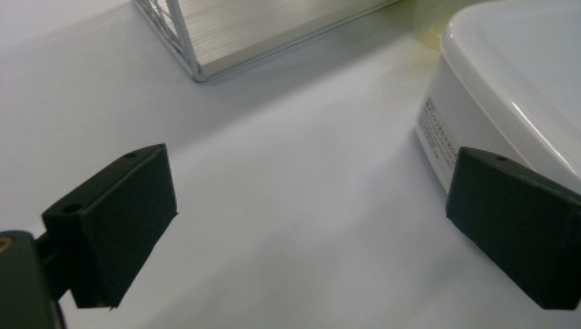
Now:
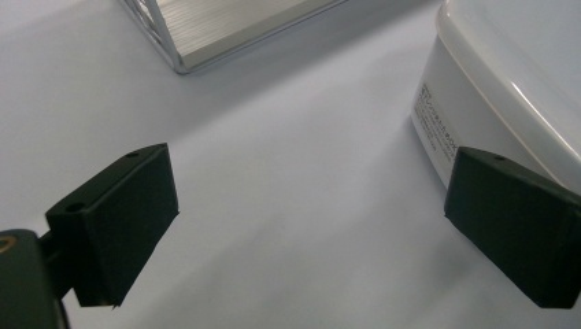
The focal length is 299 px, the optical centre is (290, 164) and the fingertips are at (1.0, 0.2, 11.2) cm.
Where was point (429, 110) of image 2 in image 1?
[433, 122]
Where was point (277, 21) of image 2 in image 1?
[291, 36]
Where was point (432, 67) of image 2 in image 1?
[436, 83]
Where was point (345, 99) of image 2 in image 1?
[353, 111]
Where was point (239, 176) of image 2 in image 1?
[247, 180]
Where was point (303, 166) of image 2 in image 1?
[310, 172]
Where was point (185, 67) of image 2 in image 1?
[203, 76]
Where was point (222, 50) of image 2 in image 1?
[239, 61]
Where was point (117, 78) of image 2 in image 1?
[137, 84]
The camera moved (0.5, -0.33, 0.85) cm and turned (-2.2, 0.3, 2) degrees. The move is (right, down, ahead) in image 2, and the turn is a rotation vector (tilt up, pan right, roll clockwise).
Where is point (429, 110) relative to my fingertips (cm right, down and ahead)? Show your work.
In image 1: (433, 122)
Lens distortion: small
Corrected for the turn = (433, 122) rotated by (2.2, -0.3, -2) degrees = (430, 105)
Disparity in y = 105 − 110 = -5 px, too small to triangulate
Estimated depth ≈ 13.5 cm
Right of the camera = (x − centre x) × depth / focal length = (429 − 290) × 13.5 / 299 = 6.3 cm
Down from the camera = (y − centre y) × depth / focal length = (110 − 164) × 13.5 / 299 = -2.4 cm
From the fingertips = (right, down, depth) − fingertips = (6.3, -2.4, 13.5) − (1.0, 0.2, 11.2) = (5.3, -2.6, 2.3) cm
Between the fingers? no
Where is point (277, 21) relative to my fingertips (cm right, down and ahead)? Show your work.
In image 1: (291, 36)
Lens distortion: small
Corrected for the turn = (291, 36) rotated by (2.2, -0.3, -2) degrees = (285, 22)
Disparity in x = 285 − 277 = 8 px, too small to triangulate
Estimated depth ≈ 20.2 cm
Right of the camera = (x − centre x) × depth / focal length = (277 − 290) × 20.2 / 299 = -0.9 cm
Down from the camera = (y − centre y) × depth / focal length = (21 − 164) × 20.2 / 299 = -9.7 cm
From the fingertips = (right, down, depth) − fingertips = (-0.9, -9.7, 20.2) − (1.0, 0.2, 11.2) = (-1.9, -9.9, 9.0) cm
Between the fingers? no
